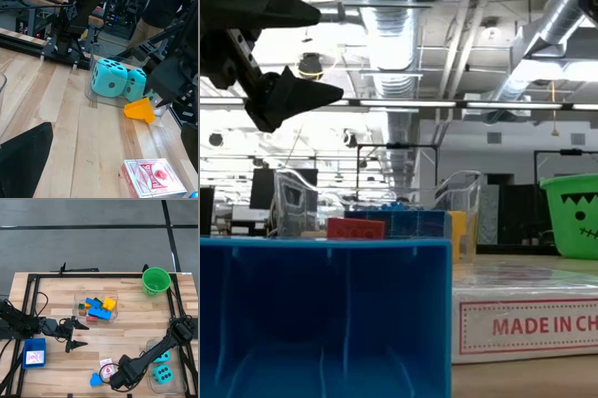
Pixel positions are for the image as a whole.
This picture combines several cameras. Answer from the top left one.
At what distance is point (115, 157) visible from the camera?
0.325 metres

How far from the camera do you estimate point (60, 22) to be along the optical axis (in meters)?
0.534

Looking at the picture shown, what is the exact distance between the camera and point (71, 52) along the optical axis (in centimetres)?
60.8

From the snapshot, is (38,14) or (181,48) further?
(38,14)

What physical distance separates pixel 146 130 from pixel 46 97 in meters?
0.246

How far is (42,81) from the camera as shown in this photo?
0.474 m

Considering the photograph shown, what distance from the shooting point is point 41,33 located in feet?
7.924

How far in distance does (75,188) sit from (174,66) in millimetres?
237

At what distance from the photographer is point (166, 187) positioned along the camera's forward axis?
27.3 cm

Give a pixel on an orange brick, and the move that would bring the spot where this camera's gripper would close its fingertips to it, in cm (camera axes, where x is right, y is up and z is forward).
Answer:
[140,107], offset (8.7, -0.2, 32.3)

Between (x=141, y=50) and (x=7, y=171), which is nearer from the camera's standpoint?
(x=7, y=171)

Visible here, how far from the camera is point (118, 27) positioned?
377.1 cm

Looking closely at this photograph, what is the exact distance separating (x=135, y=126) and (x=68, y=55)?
33.5cm

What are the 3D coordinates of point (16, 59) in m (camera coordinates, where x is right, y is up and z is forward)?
(-0.244, 0.117, 0.534)

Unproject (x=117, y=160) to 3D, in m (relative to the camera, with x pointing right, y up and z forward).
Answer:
(0.033, -0.111, 0.319)

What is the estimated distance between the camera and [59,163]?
281 mm

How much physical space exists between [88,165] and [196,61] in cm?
23.8

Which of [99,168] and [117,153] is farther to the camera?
[117,153]
